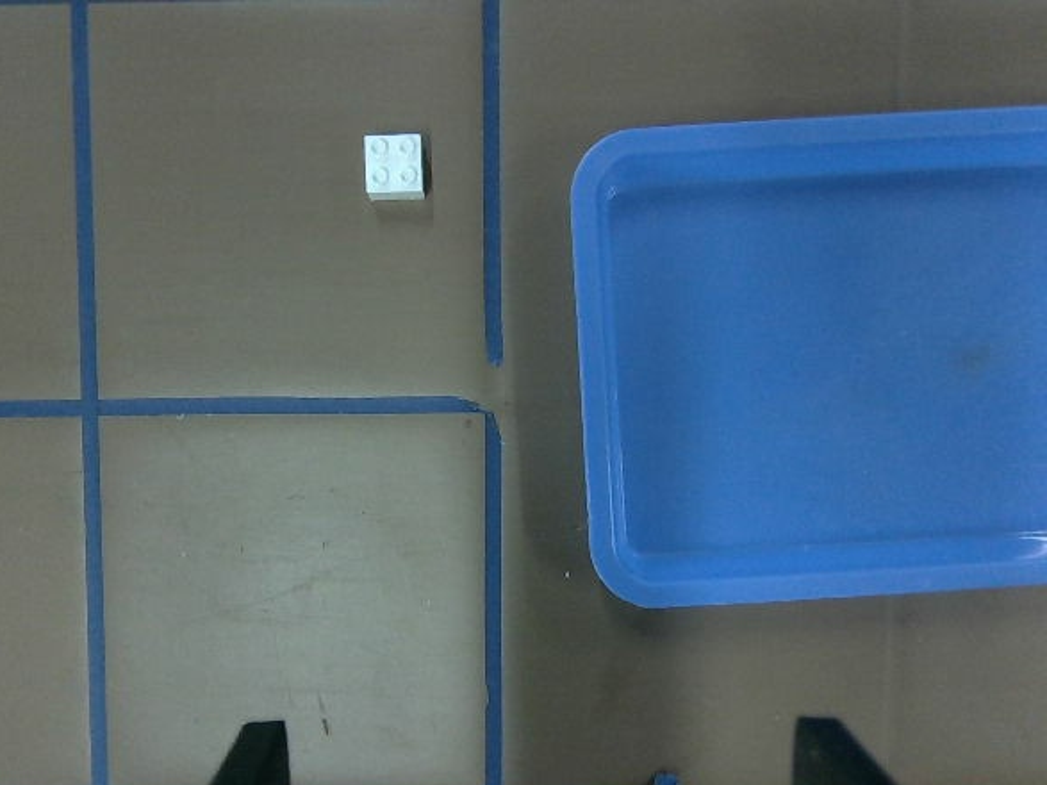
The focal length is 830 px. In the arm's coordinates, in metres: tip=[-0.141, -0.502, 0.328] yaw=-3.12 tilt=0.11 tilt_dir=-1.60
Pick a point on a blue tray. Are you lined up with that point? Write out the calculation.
Blue tray: at (810, 295)
Spot straight below the gripper: (504, 523)
Gap right in the image ≈ 0.183 m
Gap up in the image ≈ 0.132 m
Image right, in the arm's axes = (cos(yaw), sin(yaw)) = (cos(-3.12), sin(-3.12)) = (-1.000, -0.022)
Image up, in the arm's axes = (-sin(yaw), cos(yaw)) = (0.022, -1.000)
Move = gap right × image right + gap up × image up = 0.183 × (-1.000, -0.022) + 0.132 × (0.022, -1.000) = (-0.180, -0.136) m
Target = tip + move = (-0.141, -0.502) + (-0.180, -0.136) = (-0.321, -0.638) m
Length of the move = √((-0.180)² + (-0.136)²) = 0.226 m
Lined up (within 0.02 m)? 0.226 ≥ 0.02, so no
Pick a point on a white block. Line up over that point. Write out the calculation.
White block: at (395, 156)
Spot straight below the gripper: (504, 523)
Gap right in the image ≈ -0.058 m
Gap up in the image ≈ 0.212 m
Image right, in the arm's axes = (cos(yaw), sin(yaw)) = (cos(-3.12), sin(-3.12)) = (-1.000, -0.022)
Image up, in the arm's axes = (-sin(yaw), cos(yaw)) = (0.022, -1.000)
Move = gap right × image right + gap up × image up = -0.058 × (-1.000, -0.022) + 0.212 × (0.022, -1.000) = (0.063, -0.211) m
Target = tip + move = (-0.141, -0.502) + (0.063, -0.211) = (-0.078, -0.713) m
Length of the move = √(0.063² + (-0.211)²) = 0.220 m
Already lined up (within 0.02 m)? 0.220 ≥ 0.02, so no
